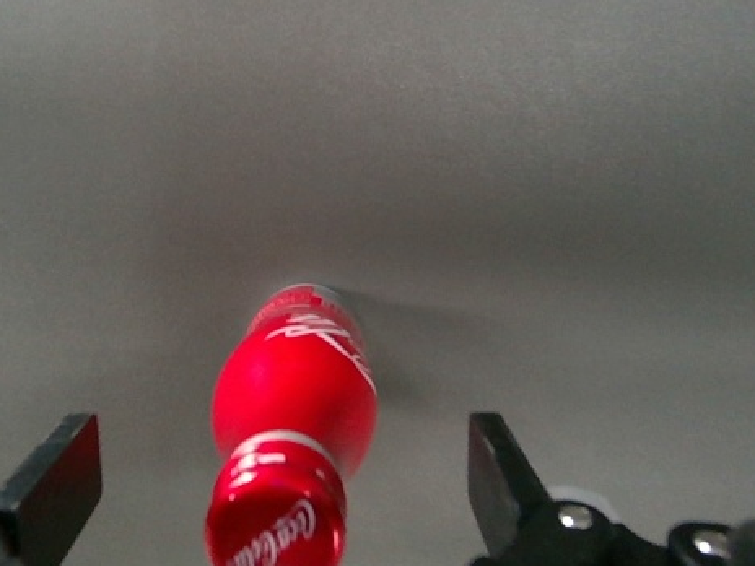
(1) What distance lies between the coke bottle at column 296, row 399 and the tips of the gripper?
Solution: The gap is 0.8 cm.
